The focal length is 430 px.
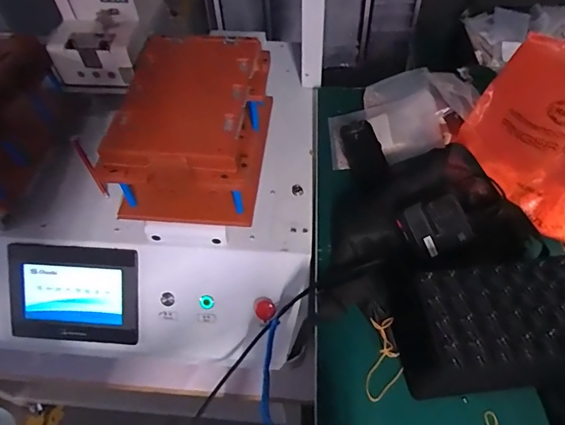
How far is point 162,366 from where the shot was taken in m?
0.684

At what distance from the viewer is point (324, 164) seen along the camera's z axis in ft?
2.282

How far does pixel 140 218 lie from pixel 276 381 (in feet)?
1.084

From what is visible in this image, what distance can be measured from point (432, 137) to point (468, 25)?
584 millimetres

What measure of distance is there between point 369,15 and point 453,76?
0.874 m

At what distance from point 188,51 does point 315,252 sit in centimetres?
34.0

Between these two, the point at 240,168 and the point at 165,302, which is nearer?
the point at 240,168

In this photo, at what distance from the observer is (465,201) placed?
630 mm

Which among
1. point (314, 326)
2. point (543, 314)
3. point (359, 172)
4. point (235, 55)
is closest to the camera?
point (543, 314)

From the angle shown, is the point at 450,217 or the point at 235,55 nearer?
the point at 450,217

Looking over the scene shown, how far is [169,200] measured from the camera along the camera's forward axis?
58.4 cm

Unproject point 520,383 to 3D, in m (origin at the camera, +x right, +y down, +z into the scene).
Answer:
(0.265, 0.191, 0.477)

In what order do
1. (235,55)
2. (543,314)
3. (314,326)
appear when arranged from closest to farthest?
(543,314), (314,326), (235,55)

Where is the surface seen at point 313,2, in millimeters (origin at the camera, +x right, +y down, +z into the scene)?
(51, -339, 699)

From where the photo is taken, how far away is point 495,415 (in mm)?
471

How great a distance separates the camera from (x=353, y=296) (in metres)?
0.523

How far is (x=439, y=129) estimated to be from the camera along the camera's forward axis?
26.66 inches

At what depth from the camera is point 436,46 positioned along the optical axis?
1.368 m

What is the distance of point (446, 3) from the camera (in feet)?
4.426

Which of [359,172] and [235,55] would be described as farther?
[359,172]

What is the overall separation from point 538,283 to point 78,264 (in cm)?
59.6

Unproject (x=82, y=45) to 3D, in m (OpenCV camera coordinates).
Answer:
(-0.295, -0.245, 0.637)

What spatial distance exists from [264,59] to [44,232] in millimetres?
417
